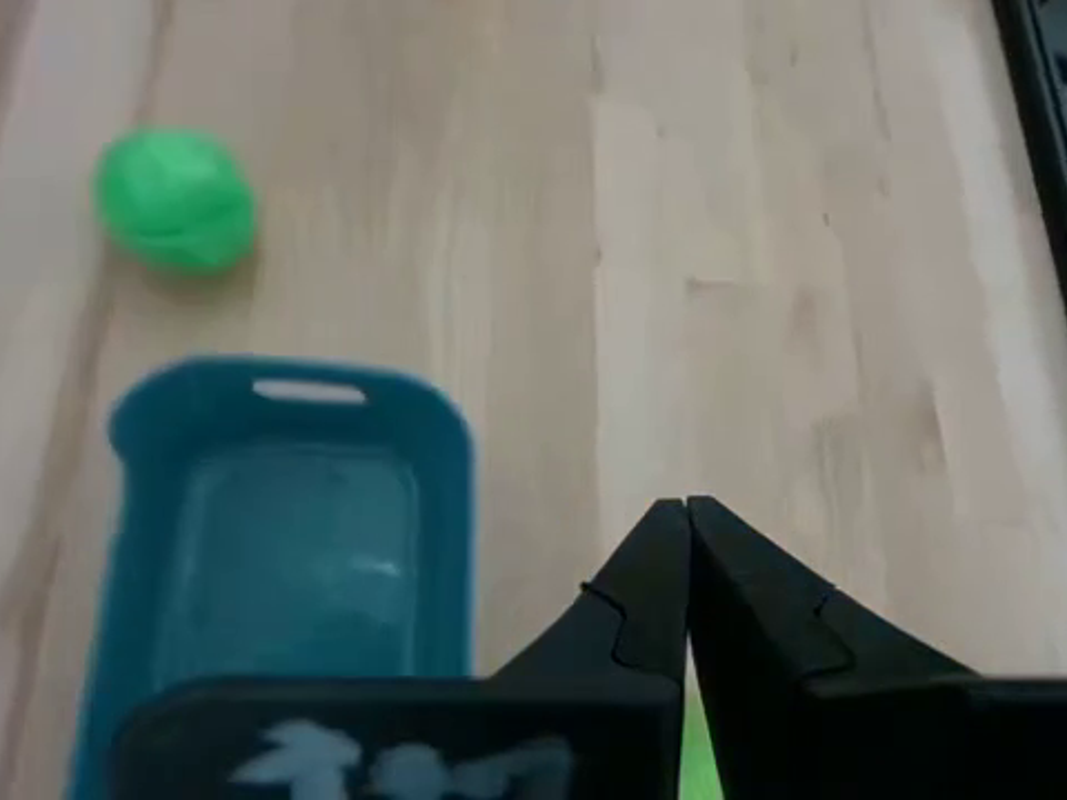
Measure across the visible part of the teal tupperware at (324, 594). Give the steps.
Real size ≈ 10.2 cm
Endpoints: (107, 571), (469, 610)
Size in the image = √((469 - 107)² + (610 - 571)²) = 364 px
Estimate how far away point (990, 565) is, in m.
0.356
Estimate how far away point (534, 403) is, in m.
0.301
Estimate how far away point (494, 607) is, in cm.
27.2
